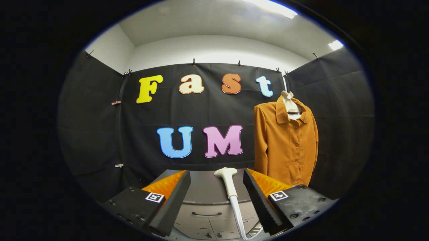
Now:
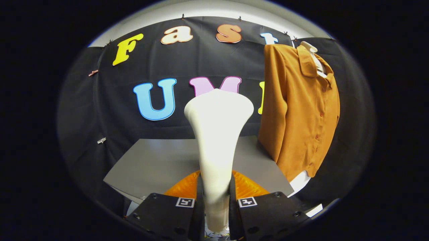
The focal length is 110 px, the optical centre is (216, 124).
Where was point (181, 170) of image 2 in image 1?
[205, 187]
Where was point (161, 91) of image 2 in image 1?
[181, 136]
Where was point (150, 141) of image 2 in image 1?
[177, 172]
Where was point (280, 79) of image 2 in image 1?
[262, 130]
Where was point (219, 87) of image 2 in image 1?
[225, 134]
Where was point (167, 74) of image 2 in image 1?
[185, 122]
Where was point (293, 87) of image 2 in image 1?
[270, 134]
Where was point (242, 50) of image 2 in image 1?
[242, 99]
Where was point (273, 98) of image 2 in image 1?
[258, 143]
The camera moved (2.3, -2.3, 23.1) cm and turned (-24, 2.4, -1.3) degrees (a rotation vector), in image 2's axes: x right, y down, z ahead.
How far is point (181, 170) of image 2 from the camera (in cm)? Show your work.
In image 1: (205, 187)
Lens distortion: too large to triangulate
Estimated depth ≈ 27.8 cm
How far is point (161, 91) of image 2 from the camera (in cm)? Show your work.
In image 1: (181, 136)
Lens distortion: too large to triangulate
Estimated depth ≈ 66.0 cm
